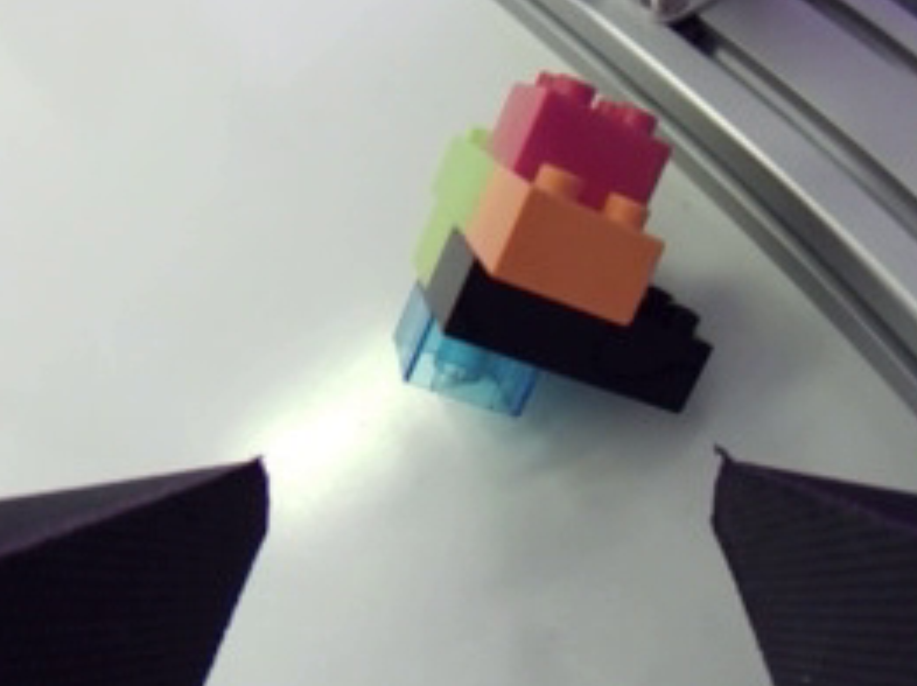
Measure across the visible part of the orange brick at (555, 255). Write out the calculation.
Real size ≈ 1.9 cm
Edge pixels: (540, 292), (578, 202)
Size in the image = √((578 - 540)² + (292 - 202)²) = 98 px
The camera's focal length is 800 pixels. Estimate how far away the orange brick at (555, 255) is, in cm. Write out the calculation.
Distance from the camera = focal length × real size / size in the image = 800 × 1.9 / 98 = 15.5 cm
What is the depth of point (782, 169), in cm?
19.1
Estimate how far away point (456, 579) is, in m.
0.20
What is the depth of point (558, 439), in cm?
21.1
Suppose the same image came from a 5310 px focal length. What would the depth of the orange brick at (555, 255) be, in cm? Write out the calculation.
Distance from the camera = focal length × real size / size in the image = 5310 × 1.9 / 98 = 102.9 cm
